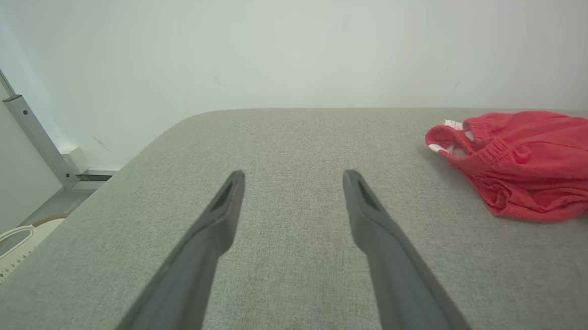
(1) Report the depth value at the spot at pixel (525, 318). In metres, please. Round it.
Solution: 0.16
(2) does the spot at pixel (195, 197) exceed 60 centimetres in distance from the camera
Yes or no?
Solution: no
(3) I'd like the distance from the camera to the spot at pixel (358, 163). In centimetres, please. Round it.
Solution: 30
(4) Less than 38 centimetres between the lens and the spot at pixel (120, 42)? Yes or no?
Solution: no
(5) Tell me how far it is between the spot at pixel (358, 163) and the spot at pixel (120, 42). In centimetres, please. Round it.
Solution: 71
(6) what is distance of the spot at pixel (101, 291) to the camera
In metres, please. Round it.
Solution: 0.20
